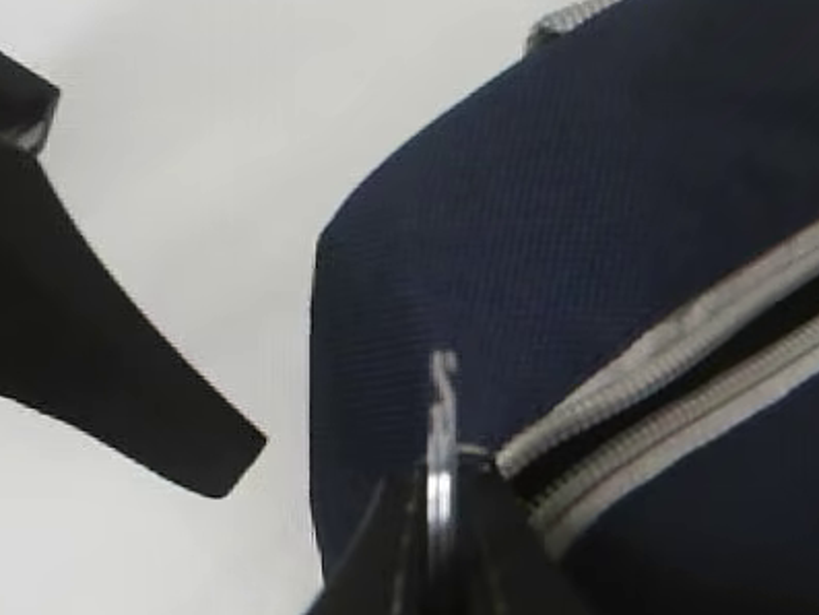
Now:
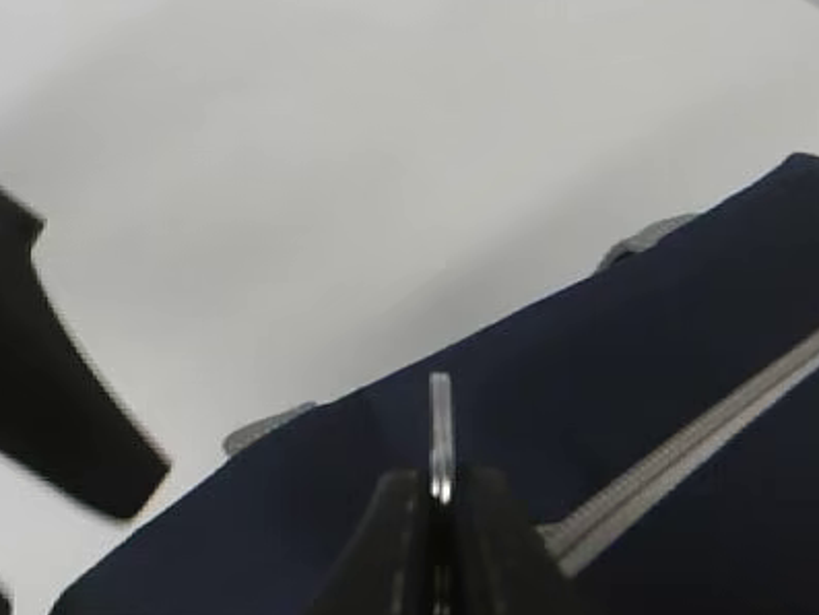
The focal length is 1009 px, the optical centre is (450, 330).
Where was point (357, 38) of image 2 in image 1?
[405, 2]
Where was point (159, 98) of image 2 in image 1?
[201, 74]
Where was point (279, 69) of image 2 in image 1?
[325, 37]
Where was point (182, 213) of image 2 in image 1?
[237, 184]
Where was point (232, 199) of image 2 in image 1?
[289, 166]
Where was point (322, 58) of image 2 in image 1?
[370, 24]
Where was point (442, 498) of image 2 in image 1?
on the gripper
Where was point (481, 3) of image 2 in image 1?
out of view
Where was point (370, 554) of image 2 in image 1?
on the gripper
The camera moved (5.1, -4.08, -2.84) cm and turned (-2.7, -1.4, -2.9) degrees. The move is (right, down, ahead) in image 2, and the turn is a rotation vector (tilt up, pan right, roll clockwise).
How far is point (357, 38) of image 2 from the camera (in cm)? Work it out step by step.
Same point in image 1: (405, 2)
Lens distortion: small
Without the rotation = (405, 2) rotated by (2.7, 1.4, 2.9) degrees = (447, -52)
Shift in x = 447 − 357 = 90 px
Pixels from centre = 447 − 450 = -3 px
Depth = (focal length × move right − pixels from centre × move ahead) / shift = (1009 × 5.1 − (-3) × (-2.84)) / 90 = (5145.9 − 8.52) / 90 = 5137.38 / 90 = 57.1 cm
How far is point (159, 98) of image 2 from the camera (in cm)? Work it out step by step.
Same point in image 1: (201, 74)
Lens distortion: small
Without the rotation = (201, 74) rotated by (2.7, 1.4, 2.9) degrees = (238, 13)
Shift in y = 13 − 98 = -85 px
Pixels from centre = 13 − 330 = -317 px
Depth = (focal length × move down − pixels from centre × move ahead) / shift = (1009 × (-4.08) − (-317) × (-2.84)) / (-85) = (-4116.72 − 900.28) / (-85) = -5017 / (-85) = 59.0 cm
